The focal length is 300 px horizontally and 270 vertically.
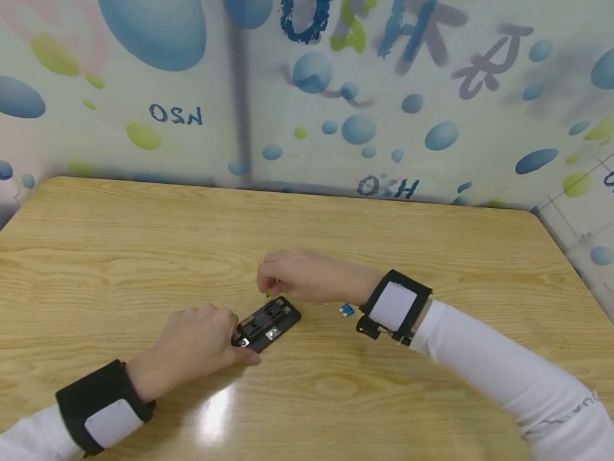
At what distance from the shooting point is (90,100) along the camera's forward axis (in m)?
0.464

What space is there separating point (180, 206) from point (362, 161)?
0.355m

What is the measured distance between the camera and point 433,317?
0.302m

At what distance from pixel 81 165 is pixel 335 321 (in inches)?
21.68

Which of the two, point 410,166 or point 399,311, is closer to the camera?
point 399,311

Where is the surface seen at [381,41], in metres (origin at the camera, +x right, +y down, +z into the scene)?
(0.101, -0.284, 0.409)

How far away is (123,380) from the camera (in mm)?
272

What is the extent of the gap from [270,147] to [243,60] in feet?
0.528

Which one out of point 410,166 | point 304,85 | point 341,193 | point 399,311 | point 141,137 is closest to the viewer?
point 399,311

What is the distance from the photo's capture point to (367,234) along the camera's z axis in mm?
566

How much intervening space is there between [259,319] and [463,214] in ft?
1.599

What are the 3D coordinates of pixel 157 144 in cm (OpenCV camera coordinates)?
(-25.7, -16.3, 52.7)

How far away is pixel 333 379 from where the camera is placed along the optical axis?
0.396 m

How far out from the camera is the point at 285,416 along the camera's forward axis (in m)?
0.362

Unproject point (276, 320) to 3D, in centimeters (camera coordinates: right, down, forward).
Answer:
(-4.1, 13.7, 41.8)

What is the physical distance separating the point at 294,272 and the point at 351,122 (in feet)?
1.069

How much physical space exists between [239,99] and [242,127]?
0.169 feet

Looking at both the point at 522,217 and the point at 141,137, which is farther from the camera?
the point at 522,217

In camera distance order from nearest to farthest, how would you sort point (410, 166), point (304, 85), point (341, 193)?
point (304, 85), point (410, 166), point (341, 193)

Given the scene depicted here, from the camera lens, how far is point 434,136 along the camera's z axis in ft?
1.772

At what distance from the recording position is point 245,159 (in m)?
0.556

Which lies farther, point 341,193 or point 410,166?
point 341,193

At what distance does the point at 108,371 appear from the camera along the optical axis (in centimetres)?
27.6
